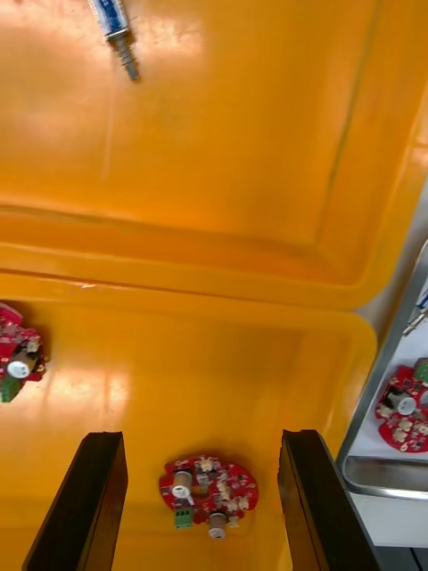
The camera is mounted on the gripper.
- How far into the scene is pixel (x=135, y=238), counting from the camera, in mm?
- 219mm
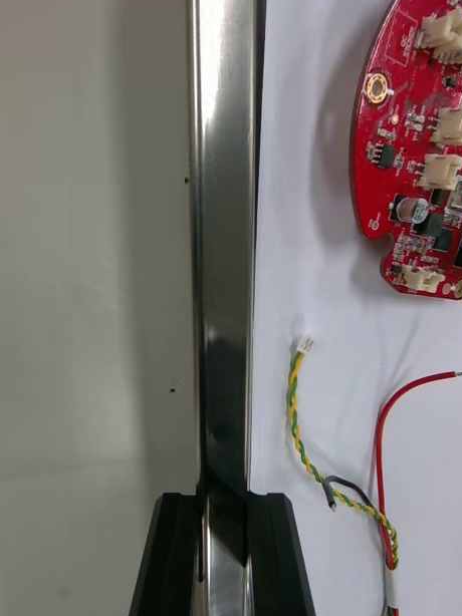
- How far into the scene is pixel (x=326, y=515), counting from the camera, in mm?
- 179mm
